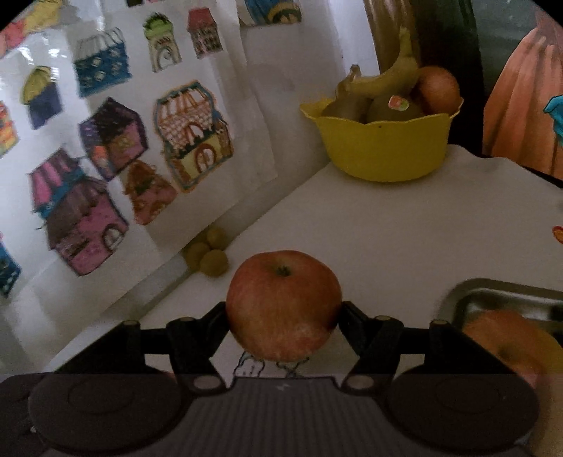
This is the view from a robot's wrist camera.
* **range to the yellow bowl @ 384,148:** 10.0 inches
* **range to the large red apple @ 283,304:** 4.3 inches
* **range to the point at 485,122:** 16.5 inches
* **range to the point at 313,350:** 4.5 inches
